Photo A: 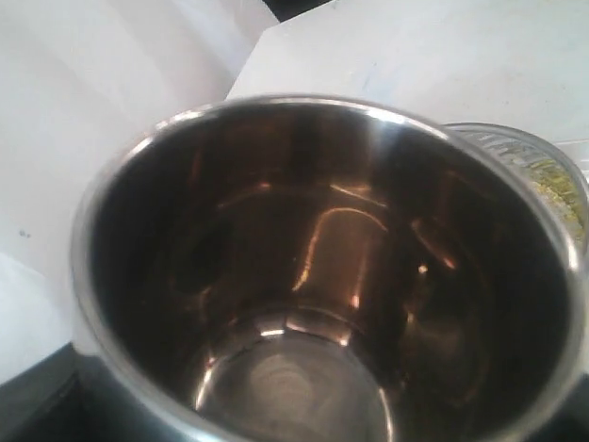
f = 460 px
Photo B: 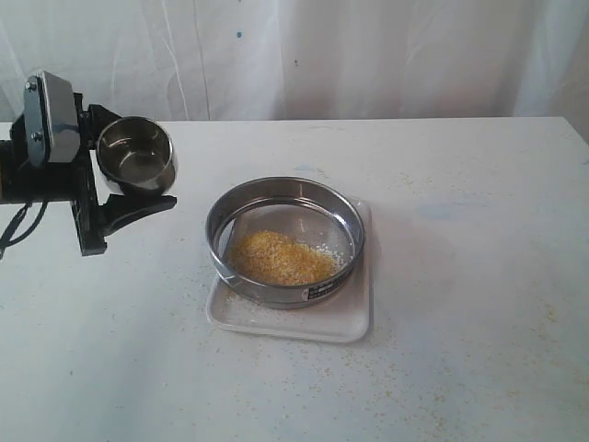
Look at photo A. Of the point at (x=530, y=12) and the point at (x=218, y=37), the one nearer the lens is the point at (x=530, y=12).
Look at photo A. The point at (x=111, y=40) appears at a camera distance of 561mm.
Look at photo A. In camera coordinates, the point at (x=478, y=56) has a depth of 464mm.
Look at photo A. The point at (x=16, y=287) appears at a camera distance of 468mm.
